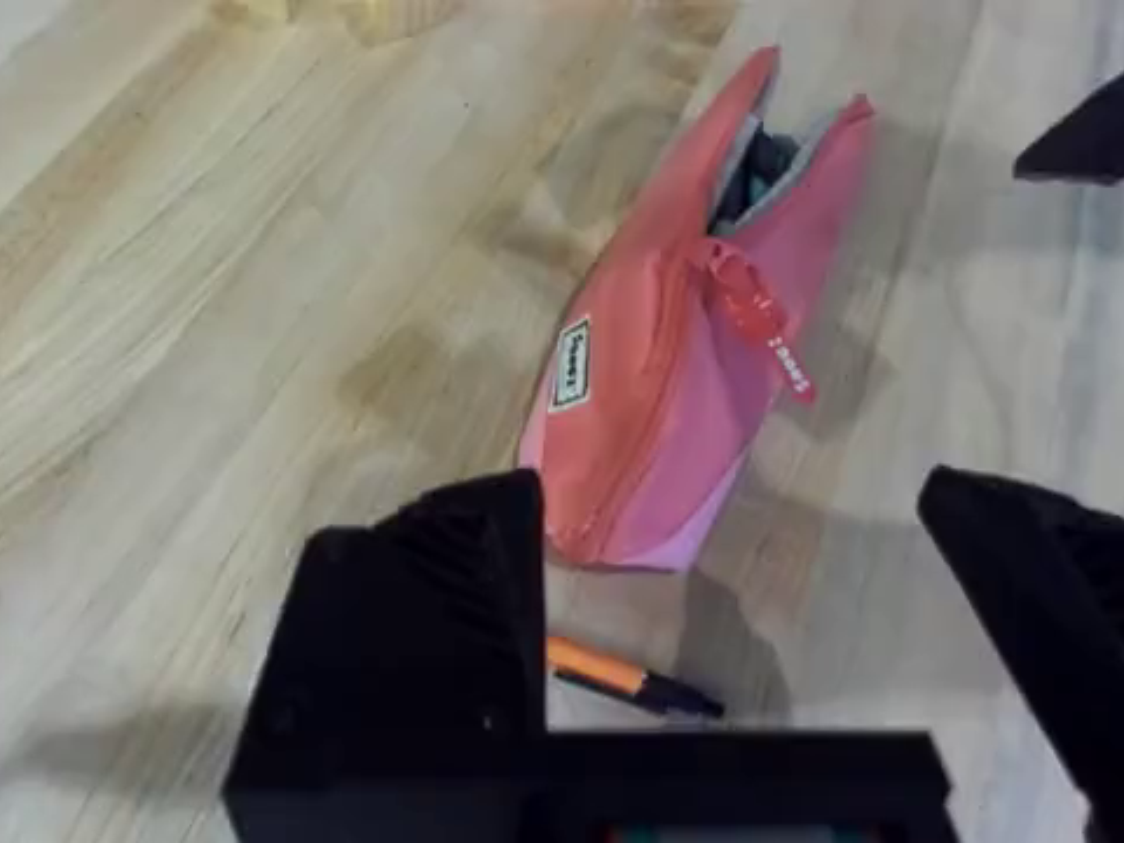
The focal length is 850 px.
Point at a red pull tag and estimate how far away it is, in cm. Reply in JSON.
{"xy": [752, 312], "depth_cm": 29.3}
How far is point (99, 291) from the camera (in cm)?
34.4
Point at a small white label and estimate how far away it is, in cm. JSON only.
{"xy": [572, 382], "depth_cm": 31.6}
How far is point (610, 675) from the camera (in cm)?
31.5
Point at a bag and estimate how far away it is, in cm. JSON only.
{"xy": [675, 364], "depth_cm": 27.2}
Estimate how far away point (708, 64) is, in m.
0.468
